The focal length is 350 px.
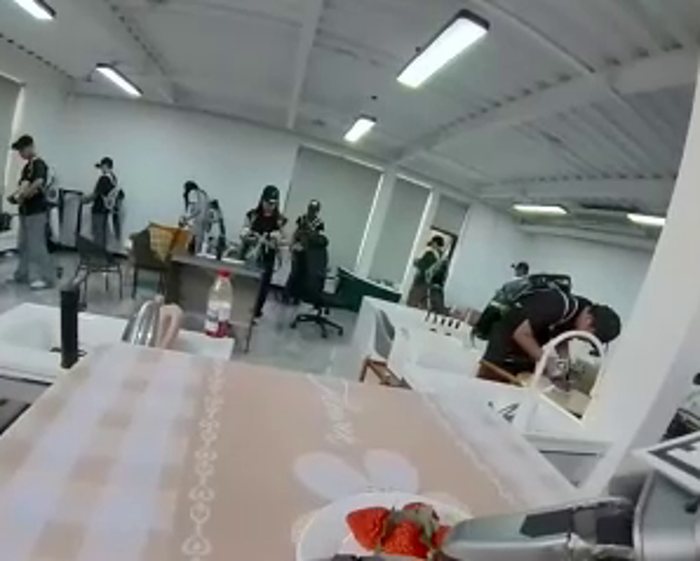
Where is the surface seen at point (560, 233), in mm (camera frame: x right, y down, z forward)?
(3035, -817, 4874)

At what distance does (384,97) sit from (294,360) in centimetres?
315.0

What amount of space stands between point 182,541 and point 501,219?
5.53 metres

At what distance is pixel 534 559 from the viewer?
12.0 cm

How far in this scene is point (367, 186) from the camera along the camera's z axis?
5315 mm

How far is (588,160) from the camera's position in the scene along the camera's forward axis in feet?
12.36

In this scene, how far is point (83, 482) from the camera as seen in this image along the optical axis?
7.97 inches

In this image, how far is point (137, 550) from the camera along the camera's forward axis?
16.3cm

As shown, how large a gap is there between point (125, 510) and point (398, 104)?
4.71 meters

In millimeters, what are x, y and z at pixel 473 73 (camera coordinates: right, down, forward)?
(1080, -1933, 3113)

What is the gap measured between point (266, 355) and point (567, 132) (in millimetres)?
3763

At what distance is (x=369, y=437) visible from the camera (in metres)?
0.38

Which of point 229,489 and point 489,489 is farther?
point 489,489

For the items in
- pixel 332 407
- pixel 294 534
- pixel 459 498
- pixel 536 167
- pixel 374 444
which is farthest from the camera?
pixel 536 167

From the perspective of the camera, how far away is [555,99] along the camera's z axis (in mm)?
2761

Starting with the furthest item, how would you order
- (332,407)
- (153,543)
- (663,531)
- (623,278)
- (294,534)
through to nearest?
(623,278) > (332,407) > (294,534) > (153,543) > (663,531)

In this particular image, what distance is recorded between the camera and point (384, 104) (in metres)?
4.34

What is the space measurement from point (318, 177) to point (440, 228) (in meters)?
1.88

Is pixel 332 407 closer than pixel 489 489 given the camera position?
No

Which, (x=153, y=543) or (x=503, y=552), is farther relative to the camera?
(x=153, y=543)

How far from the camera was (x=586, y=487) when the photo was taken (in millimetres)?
1003

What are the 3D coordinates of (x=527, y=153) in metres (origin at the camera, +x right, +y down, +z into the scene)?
(2.170, -1.679, 4.276)

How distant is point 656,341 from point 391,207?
4409mm
